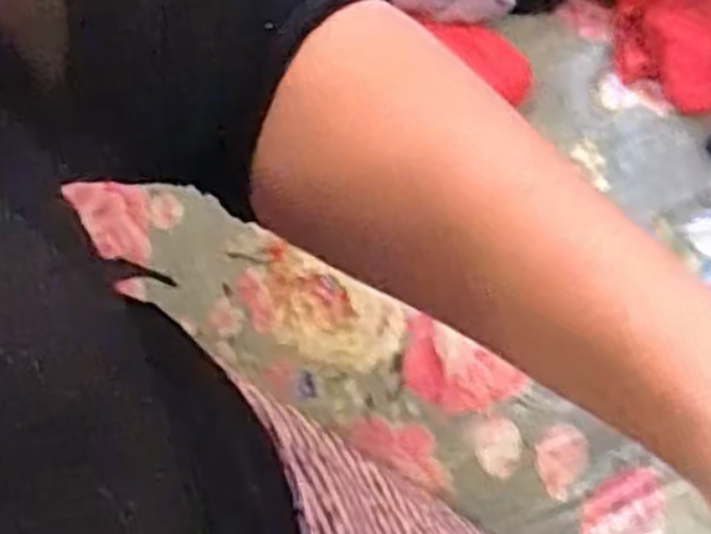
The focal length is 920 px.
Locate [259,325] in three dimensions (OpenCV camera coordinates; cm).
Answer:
(-5.3, 3.2, 53.7)

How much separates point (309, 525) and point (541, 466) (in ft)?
0.500

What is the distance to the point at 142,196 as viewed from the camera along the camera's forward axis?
1.791 feet

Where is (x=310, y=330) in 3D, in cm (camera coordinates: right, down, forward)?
(-2.4, 3.4, 53.2)

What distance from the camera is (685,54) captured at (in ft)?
1.651

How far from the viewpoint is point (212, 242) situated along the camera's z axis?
1.787 ft

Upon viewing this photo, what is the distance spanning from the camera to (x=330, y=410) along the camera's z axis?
533 mm

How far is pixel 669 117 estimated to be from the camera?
513mm

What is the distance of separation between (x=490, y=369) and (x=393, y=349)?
0.055m

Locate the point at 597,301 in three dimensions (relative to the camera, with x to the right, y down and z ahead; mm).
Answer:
(65, 9, 246)

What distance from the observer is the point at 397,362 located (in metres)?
0.521

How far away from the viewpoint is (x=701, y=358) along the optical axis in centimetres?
23.7

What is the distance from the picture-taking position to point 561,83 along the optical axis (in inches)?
20.84

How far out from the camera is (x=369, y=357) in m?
0.525
